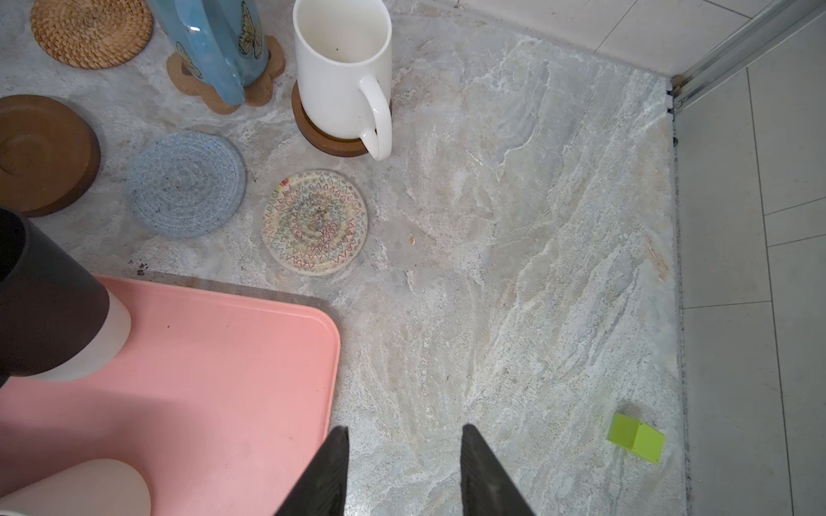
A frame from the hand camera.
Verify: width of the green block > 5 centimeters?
no
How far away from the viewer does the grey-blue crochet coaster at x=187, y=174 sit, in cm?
28.8 centimeters
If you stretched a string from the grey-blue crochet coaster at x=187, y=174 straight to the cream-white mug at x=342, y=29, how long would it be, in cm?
20.1 centimeters
